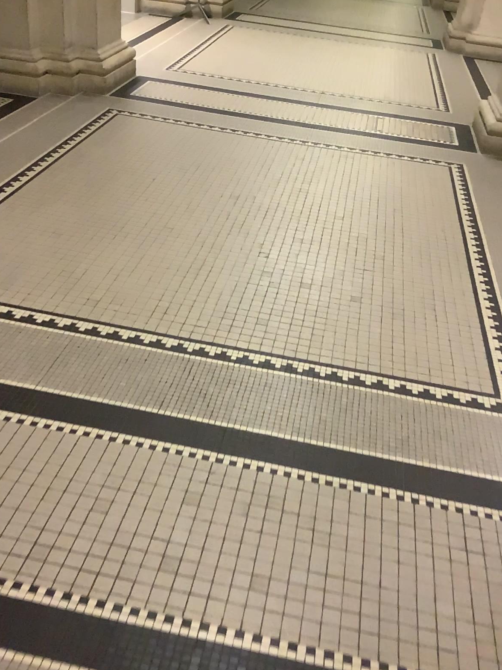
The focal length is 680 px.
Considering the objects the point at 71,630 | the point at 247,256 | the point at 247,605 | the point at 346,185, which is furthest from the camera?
the point at 346,185

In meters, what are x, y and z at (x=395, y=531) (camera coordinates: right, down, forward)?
(0.38, 0.52, 1.80)

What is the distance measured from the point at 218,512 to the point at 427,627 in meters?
0.58

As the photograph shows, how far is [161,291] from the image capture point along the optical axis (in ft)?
8.95

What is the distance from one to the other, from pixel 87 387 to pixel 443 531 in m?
1.16

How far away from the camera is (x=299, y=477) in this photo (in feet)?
6.35

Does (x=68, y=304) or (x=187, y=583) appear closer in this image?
(x=187, y=583)

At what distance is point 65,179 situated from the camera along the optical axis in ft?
11.9

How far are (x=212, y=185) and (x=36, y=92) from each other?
2.04 m

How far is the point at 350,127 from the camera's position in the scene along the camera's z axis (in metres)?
4.96

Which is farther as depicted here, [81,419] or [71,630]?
[81,419]

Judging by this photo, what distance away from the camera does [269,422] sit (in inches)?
83.6

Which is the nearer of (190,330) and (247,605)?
(247,605)

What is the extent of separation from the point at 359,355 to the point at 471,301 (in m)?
0.75

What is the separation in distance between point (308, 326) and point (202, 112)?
289 cm

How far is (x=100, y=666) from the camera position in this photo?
1398 millimetres

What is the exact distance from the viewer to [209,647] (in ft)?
4.82

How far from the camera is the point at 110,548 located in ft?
5.46

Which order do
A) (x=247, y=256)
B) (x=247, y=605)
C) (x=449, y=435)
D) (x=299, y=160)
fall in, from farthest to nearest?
(x=299, y=160) > (x=247, y=256) > (x=449, y=435) > (x=247, y=605)

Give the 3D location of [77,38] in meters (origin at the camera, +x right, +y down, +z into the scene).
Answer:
(-1.24, -2.12, 4.89)

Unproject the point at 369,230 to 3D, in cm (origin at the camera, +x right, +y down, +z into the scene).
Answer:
(60, -53, 346)

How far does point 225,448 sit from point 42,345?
0.78 meters

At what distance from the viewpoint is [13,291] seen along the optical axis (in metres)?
2.62
